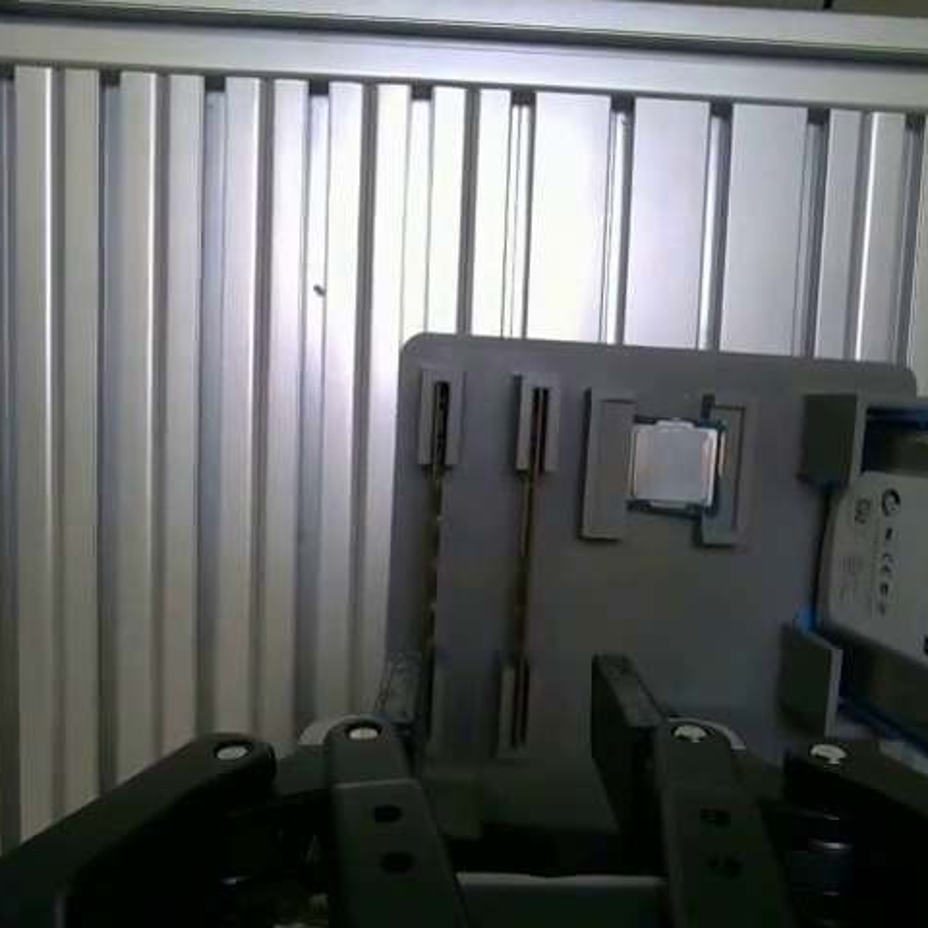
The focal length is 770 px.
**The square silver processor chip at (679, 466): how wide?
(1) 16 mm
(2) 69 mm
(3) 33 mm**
3

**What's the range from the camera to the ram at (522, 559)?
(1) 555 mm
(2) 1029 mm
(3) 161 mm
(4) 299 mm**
4

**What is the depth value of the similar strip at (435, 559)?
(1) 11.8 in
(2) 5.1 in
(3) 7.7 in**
1

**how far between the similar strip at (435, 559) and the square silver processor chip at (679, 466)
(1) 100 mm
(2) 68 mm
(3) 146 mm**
1

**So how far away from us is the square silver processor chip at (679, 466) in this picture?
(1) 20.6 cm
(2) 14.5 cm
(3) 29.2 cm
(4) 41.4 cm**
3

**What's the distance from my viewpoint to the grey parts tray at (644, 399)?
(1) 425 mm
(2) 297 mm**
2

